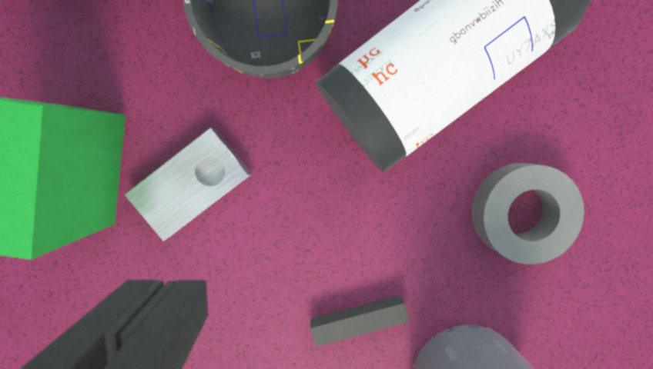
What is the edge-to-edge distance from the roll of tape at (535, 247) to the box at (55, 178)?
~8.9 inches.
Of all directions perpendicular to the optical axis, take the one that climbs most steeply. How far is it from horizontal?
~7°.
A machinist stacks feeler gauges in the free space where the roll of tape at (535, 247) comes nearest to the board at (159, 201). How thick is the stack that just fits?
~5.6 inches.
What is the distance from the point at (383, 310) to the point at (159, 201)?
~6.1 inches.
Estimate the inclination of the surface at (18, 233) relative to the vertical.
~90°.
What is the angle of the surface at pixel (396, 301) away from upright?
~1°.
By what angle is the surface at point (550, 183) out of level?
~0°.
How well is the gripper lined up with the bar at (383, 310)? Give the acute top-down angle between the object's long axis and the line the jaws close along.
~15°.
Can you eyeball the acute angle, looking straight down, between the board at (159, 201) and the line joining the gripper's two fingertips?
~37°.
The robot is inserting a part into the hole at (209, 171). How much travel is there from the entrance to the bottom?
~0.2 inches.
